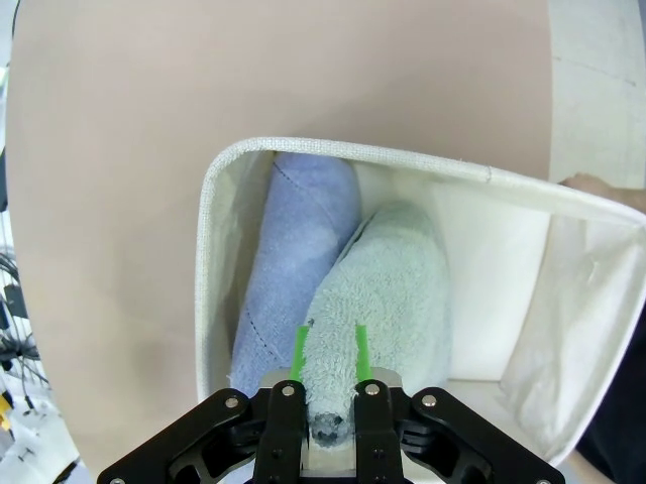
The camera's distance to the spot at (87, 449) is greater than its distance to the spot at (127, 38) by 0.153 m.
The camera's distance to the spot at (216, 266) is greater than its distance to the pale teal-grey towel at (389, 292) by 0.031 m.
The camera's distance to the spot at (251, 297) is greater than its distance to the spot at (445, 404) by 0.131 m.
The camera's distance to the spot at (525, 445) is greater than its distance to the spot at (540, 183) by 0.091 m.
